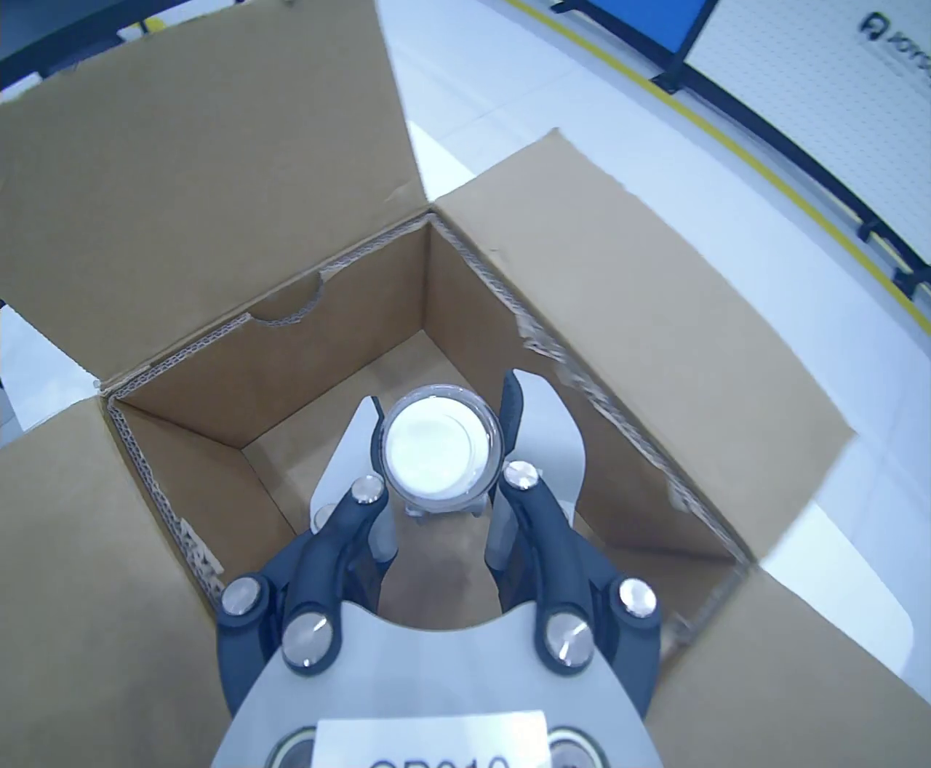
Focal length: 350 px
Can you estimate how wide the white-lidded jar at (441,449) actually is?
~3.4cm
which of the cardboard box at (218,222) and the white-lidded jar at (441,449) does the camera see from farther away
The cardboard box
